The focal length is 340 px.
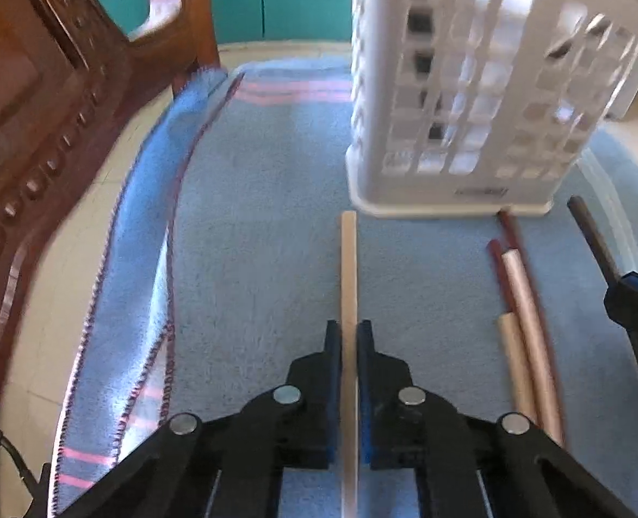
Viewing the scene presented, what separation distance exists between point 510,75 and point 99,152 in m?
0.175

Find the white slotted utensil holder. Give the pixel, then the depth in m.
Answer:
[476, 78], 0.108 m

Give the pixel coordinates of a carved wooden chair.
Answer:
[24,116]

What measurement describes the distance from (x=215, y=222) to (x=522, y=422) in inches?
6.07

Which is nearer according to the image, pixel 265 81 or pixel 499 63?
pixel 499 63

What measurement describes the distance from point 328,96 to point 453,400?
0.698 ft

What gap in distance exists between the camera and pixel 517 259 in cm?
15.4

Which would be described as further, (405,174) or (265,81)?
(265,81)

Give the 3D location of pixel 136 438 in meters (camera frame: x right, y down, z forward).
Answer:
(-0.077, 0.074, 0.109)

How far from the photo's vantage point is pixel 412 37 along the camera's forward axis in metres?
0.097

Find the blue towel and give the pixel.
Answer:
(253, 236)

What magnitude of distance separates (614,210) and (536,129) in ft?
0.397

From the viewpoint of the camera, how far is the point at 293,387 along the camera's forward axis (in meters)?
0.080

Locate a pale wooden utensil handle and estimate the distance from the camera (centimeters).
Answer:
[349, 268], 14.8 centimeters

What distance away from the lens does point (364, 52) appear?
113 millimetres

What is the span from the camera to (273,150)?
196 millimetres

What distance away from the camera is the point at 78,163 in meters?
0.106

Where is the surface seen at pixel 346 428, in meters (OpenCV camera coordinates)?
(0.009, 0.062, 0.112)

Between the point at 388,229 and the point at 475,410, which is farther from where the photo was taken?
the point at 388,229

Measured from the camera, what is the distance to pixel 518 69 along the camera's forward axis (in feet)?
0.332

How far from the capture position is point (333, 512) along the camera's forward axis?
0.324 ft
